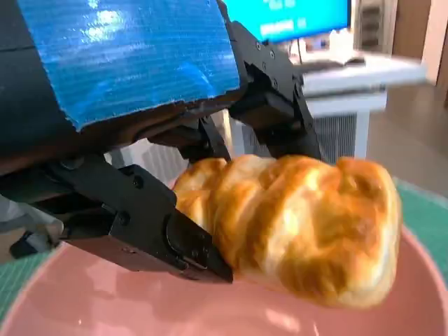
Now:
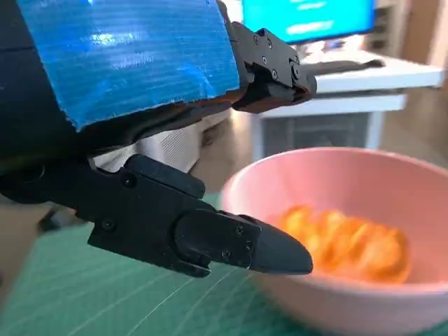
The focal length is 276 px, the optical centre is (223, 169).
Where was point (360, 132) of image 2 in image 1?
[347, 135]
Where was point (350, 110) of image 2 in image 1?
[332, 113]
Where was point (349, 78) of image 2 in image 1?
[328, 78]
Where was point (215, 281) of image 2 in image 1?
out of view
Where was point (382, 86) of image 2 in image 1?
[364, 85]
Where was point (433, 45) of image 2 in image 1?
[425, 41]
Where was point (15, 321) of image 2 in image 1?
out of view
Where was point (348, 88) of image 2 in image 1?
[328, 89]
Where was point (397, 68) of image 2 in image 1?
[379, 66]
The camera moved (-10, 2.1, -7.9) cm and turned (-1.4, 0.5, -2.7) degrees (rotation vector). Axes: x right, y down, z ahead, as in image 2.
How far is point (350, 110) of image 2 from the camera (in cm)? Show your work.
In image 1: (332, 113)
Lens distortion: small
Without the rotation = (332, 113) rotated by (1.4, -0.5, 2.7) degrees = (332, 111)
Parallax in x = 332 - 350 = -18 px
Pixels from centre = 332 - 223 = 109 px
Depth = (focal length * move right - pixels from centre * move ahead) / parallax = (276 * (-10) - 109 * (-7.9)) / (-18) = (-2760 - (-861.1)) / (-18) = -1898.9 / (-18) = 105.5 cm
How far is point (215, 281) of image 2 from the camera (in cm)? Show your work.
In image 1: out of view, so can't triangulate
Estimated depth: about 27.2 cm
